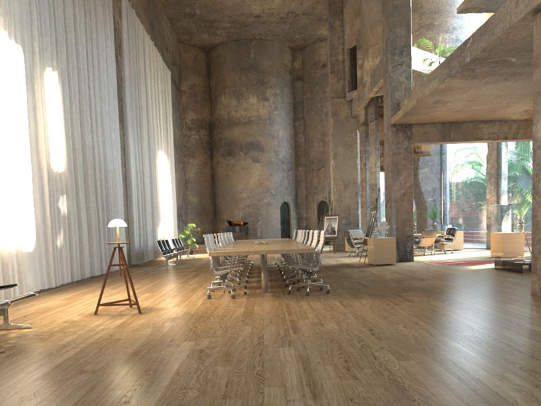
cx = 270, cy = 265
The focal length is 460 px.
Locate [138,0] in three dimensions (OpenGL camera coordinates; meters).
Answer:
(-4.90, 9.81, -17.19)

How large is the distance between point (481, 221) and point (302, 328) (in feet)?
114

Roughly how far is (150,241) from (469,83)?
11.7 metres

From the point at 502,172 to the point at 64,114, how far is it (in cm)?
2671

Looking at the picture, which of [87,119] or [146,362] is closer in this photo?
[146,362]

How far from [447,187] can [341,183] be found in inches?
480

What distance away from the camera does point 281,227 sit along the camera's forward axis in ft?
89.1

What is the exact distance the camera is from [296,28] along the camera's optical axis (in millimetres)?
24483

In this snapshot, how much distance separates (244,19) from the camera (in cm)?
2323

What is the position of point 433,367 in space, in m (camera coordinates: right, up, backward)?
(1.22, -0.76, -3.47)

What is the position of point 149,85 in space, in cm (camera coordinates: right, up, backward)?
(-462, 689, -1779)

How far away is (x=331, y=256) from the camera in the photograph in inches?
660

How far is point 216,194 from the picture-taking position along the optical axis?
27696 millimetres

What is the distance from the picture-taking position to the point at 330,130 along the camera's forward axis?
20087 millimetres

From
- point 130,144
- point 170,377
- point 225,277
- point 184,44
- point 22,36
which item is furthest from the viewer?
point 184,44

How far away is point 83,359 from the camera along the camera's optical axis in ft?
13.3

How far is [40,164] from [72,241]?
1.83 meters

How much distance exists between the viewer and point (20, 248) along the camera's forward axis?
25.8 feet

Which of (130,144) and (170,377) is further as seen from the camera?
(130,144)

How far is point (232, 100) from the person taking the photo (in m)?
26.1

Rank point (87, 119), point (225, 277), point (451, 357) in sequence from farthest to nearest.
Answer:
point (87, 119), point (225, 277), point (451, 357)

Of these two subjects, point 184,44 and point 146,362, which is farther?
point 184,44

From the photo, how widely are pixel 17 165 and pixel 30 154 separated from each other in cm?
51
